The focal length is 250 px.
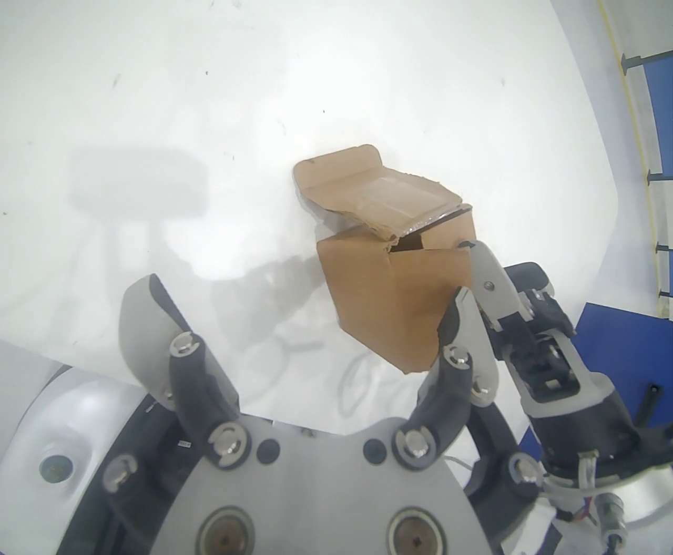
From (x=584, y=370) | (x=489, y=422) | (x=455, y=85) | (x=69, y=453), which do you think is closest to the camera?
(x=489, y=422)

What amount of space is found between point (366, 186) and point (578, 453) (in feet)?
0.664

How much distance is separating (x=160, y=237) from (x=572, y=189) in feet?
1.802

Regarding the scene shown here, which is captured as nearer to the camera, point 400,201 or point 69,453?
point 400,201

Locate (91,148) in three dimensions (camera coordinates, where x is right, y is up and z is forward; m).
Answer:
(-0.129, 0.070, 0.128)

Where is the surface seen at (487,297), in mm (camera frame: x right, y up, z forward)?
(93, -12, 144)

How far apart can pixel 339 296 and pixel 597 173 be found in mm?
555

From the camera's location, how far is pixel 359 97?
0.192 metres

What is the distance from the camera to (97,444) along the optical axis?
422 millimetres

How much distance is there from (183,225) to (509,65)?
377 mm

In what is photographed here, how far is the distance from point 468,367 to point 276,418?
0.181 meters

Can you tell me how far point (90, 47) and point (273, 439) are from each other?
0.680 ft

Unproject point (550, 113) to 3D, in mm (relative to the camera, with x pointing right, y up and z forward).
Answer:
(301, 221, 312)

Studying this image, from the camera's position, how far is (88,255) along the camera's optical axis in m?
0.136

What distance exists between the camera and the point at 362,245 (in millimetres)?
144

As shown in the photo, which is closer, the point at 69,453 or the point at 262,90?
the point at 262,90

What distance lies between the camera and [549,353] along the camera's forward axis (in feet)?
0.436

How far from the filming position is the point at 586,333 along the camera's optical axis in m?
0.473

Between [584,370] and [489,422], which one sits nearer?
[489,422]

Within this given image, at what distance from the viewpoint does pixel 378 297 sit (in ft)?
0.494

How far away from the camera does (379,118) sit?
20.2 cm

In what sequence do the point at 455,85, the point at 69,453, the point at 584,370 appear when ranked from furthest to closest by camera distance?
the point at 69,453 → the point at 455,85 → the point at 584,370

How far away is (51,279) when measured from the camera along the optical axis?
0.428 ft
